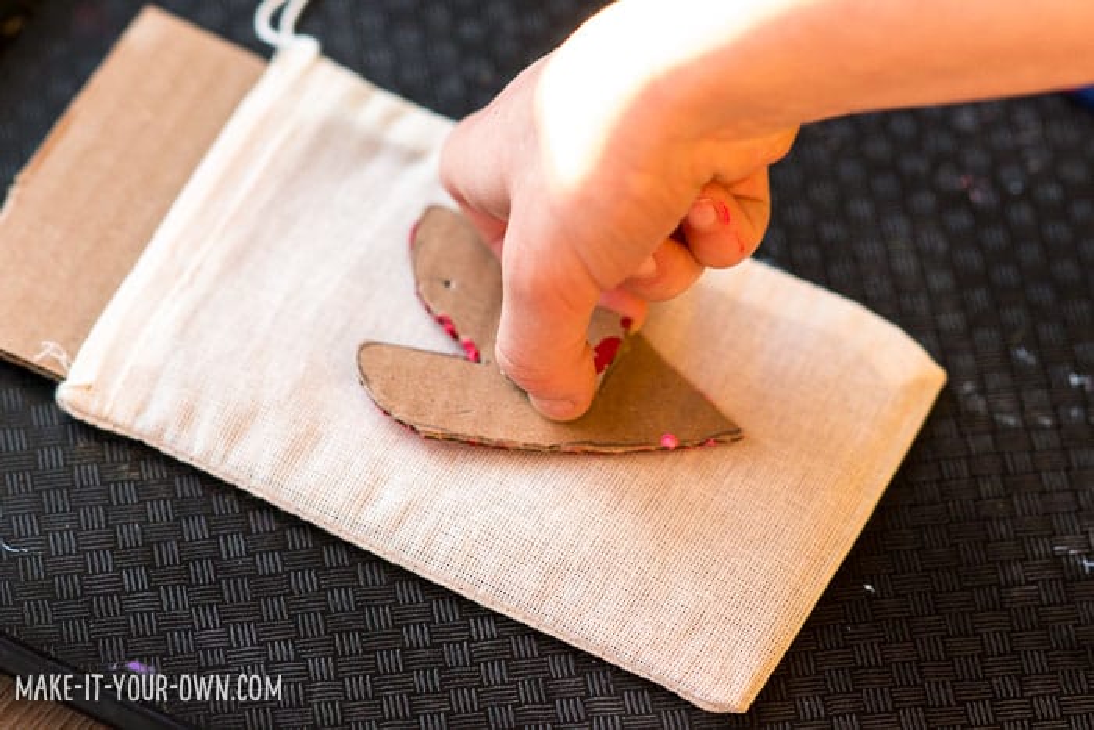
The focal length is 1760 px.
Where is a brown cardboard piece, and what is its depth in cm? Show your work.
Location: (499, 402)
Edge pixels: (368, 343), (733, 440)
Size in pixels = √((733 − 368)² + (440 − 343)²) = 378 px
True size ≈ 7.0 cm
Depth = focal length × true size / size in pixels = 1760 × 7.0 / 378 = 32.6 cm
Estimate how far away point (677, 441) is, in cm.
32.3
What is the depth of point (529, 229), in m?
0.283
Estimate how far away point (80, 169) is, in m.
0.352
